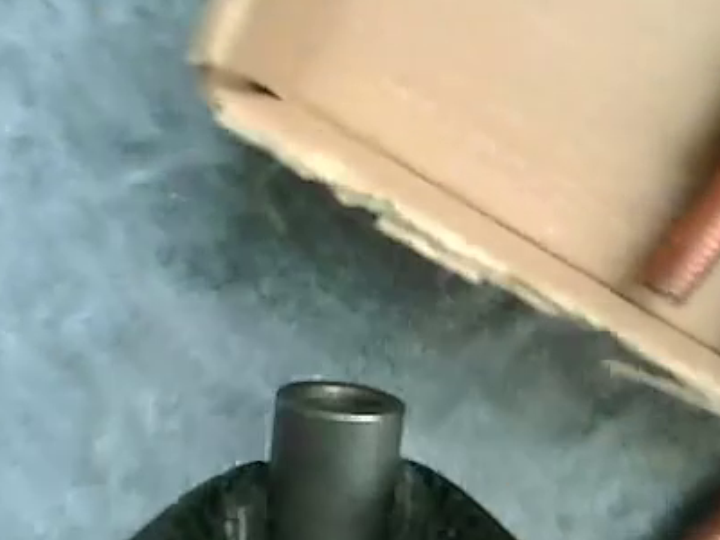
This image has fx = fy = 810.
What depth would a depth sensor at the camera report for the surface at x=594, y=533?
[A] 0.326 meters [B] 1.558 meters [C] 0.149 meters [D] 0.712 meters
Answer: [C]
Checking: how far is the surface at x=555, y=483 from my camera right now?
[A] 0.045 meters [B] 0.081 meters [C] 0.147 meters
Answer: [C]
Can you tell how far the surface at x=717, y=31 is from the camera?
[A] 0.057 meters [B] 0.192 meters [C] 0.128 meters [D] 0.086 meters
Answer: [C]
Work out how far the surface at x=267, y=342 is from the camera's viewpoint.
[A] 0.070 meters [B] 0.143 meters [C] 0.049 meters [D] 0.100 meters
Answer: [B]
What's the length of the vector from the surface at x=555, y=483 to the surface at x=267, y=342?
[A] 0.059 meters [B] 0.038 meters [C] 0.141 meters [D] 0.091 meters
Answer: [A]
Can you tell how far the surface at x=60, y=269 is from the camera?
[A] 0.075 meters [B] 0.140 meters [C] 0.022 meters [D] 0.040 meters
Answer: [B]
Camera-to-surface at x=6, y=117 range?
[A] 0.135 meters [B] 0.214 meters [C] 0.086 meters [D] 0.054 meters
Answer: [A]
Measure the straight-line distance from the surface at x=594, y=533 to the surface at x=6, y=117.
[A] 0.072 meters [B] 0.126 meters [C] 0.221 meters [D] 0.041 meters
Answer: [B]
